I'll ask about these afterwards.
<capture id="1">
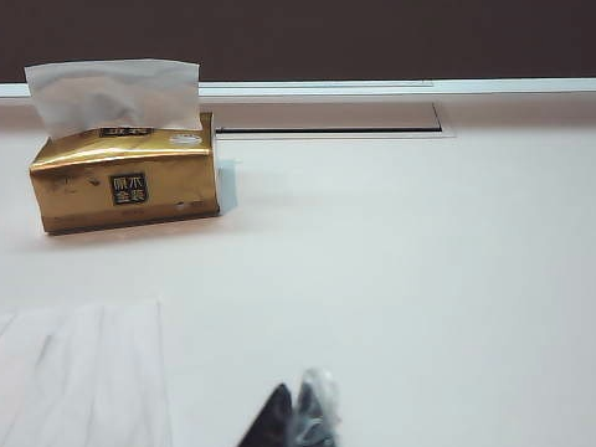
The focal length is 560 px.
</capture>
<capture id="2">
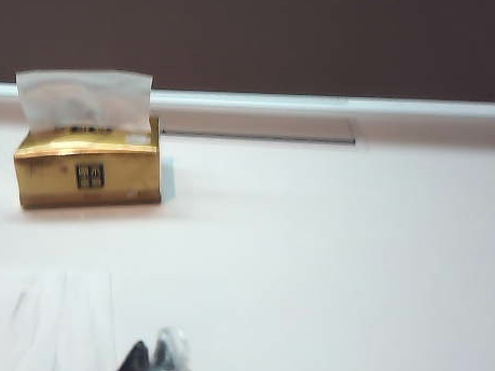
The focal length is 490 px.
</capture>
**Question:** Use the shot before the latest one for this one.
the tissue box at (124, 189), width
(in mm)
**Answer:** 78

